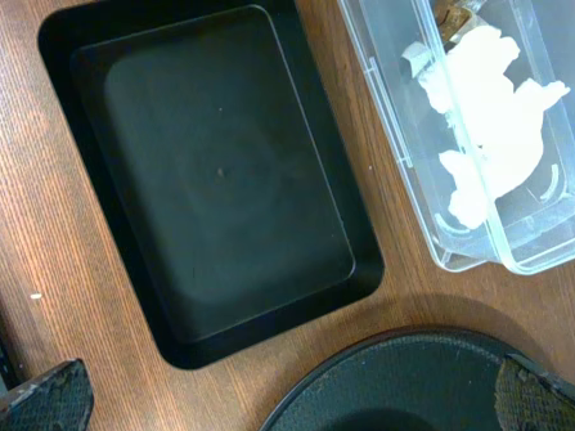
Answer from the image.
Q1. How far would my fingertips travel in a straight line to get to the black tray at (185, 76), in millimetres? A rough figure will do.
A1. ~305 mm

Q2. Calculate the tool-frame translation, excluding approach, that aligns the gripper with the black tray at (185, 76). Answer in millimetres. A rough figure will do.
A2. left: 90 mm; up: 37 mm

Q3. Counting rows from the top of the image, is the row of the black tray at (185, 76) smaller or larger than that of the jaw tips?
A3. smaller

